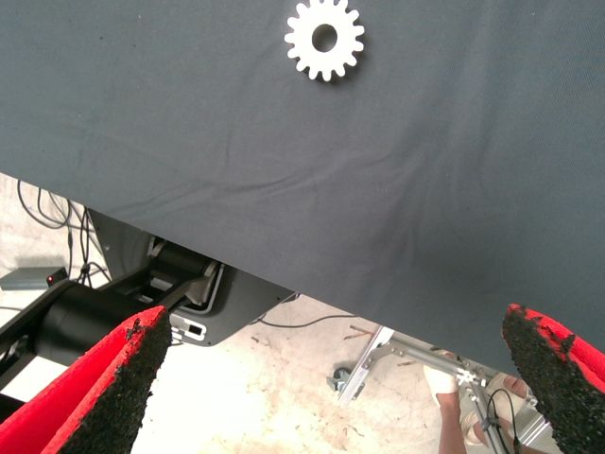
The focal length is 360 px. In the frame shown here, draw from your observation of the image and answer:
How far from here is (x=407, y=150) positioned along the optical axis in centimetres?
27.4

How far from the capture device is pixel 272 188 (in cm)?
29.0

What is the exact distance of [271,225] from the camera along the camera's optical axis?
29.9 centimetres

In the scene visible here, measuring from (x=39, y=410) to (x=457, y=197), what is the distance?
0.279 metres

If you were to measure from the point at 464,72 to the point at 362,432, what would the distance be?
151.9cm

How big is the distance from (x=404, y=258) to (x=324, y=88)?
14.9 cm

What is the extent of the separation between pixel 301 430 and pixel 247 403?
0.806ft

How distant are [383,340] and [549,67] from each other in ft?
3.515

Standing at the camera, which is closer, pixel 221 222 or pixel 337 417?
pixel 221 222

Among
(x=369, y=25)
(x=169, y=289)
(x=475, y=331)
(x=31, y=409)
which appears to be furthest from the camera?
(x=169, y=289)

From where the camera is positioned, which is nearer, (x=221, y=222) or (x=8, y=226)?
(x=221, y=222)

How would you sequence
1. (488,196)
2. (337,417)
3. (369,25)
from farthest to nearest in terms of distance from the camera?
1. (337,417)
2. (488,196)
3. (369,25)

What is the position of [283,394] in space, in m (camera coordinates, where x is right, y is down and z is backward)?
(-0.098, 0.670, -1.400)

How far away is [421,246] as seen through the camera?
0.298 m

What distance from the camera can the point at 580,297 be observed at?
11.99 inches

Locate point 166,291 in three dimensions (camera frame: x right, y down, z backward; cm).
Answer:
(-29.3, 14.5, -74.9)

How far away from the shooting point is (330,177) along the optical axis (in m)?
0.285

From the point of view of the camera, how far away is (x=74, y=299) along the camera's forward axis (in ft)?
1.767

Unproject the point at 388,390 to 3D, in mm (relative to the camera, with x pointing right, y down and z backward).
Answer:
(305, 644, -1382)

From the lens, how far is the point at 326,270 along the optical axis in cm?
31.0

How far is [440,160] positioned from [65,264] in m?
1.354

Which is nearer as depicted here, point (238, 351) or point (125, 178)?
point (125, 178)

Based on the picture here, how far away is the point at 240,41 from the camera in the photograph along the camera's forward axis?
0.843ft
